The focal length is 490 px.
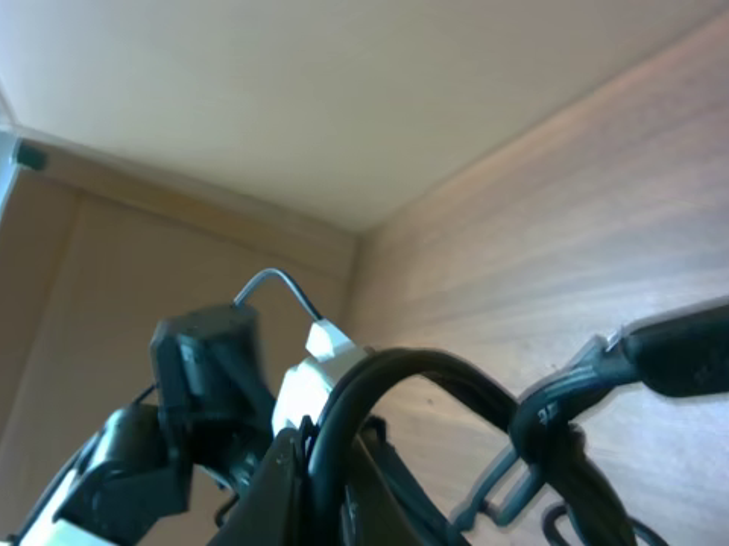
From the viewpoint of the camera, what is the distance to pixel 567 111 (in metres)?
0.593

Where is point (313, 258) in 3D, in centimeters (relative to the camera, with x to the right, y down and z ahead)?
(-11.8, -3.3, 112.1)

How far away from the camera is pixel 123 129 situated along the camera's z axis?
2.915 ft

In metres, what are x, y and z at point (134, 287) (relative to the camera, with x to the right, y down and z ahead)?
(-0.484, 0.031, 0.994)

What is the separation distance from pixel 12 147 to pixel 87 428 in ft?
2.026

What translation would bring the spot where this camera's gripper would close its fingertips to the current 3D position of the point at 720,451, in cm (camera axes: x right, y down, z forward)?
(24.2, 8.3, 24.8)

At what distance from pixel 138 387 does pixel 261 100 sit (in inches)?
24.89

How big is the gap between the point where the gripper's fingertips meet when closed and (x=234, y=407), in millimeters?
235

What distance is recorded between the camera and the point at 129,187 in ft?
3.343

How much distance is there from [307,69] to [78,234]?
0.656 metres

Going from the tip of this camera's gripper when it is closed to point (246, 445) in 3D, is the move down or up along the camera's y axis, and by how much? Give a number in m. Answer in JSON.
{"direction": "down", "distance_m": 0.075}

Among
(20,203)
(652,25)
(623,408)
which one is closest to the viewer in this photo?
(623,408)

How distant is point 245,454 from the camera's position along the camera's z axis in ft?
0.999

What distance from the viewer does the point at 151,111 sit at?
0.805 metres

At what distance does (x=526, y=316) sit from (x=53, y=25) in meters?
0.715

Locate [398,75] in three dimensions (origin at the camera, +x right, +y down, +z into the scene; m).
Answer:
(0.040, -0.241, 0.603)

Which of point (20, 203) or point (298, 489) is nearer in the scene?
point (298, 489)

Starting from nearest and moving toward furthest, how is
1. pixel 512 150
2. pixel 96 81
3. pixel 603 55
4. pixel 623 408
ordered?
pixel 623 408 < pixel 603 55 < pixel 512 150 < pixel 96 81

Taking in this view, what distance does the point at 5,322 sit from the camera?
0.905 metres

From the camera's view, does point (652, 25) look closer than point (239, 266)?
Yes

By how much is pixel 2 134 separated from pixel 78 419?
630mm

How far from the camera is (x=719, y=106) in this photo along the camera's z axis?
41.7cm

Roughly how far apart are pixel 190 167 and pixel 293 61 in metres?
0.474

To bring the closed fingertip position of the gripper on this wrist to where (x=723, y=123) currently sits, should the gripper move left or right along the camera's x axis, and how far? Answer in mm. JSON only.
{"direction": "right", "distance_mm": 290}

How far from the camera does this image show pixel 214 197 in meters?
1.063

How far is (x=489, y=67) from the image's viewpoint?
0.563 metres

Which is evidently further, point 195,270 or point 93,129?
point 195,270
